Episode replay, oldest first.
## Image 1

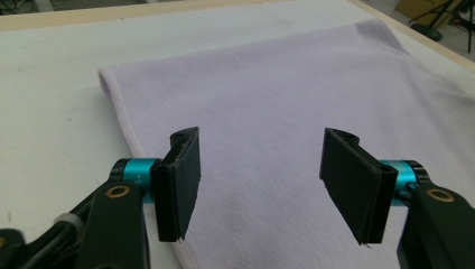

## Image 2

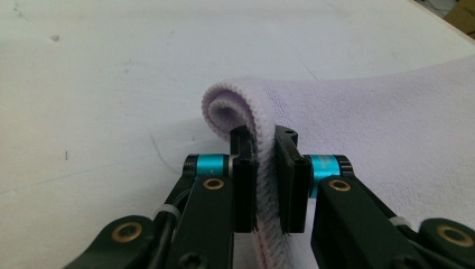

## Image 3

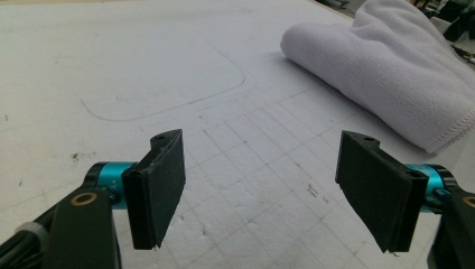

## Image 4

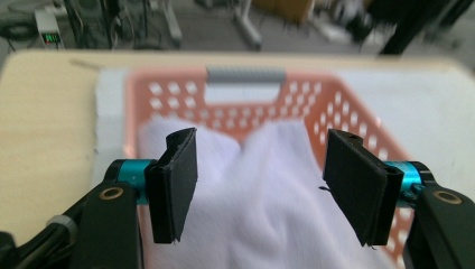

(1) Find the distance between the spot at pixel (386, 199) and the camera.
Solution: Its depth is about 6.8 centimetres.
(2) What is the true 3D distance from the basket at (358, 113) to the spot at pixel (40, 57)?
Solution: Roughly 42.0 centimetres in a straight line.
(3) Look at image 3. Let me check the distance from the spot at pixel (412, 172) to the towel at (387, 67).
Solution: Roughly 17.2 centimetres.
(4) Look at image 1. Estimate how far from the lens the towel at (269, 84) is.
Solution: Its depth is about 24.1 centimetres.
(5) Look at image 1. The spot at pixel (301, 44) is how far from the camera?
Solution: 30.8 centimetres or so.
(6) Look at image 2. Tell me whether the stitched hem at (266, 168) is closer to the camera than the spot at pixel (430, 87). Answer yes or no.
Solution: Yes.
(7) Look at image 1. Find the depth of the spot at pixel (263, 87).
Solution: About 23.6 centimetres from the camera.
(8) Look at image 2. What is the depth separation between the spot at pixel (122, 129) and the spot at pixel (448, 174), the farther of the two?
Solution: It's 3.2 centimetres deeper.
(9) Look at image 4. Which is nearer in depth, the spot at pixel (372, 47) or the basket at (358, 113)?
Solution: The basket at (358, 113) is closest.
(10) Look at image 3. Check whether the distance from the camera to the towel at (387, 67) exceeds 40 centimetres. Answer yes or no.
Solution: No.
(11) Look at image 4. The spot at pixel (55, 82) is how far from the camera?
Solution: Around 31.6 centimetres.
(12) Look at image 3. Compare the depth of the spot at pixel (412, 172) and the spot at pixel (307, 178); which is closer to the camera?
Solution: Should be the spot at pixel (412, 172).
